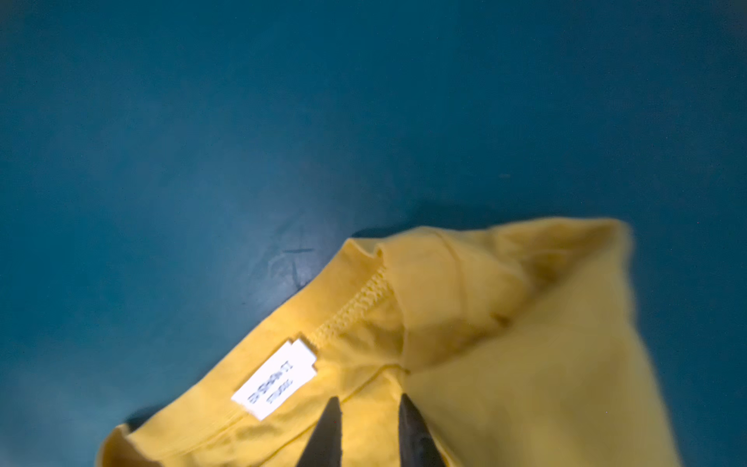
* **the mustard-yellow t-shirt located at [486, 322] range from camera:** 9 cm
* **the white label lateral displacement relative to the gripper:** 3 cm left
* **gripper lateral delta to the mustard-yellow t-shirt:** 4 cm right
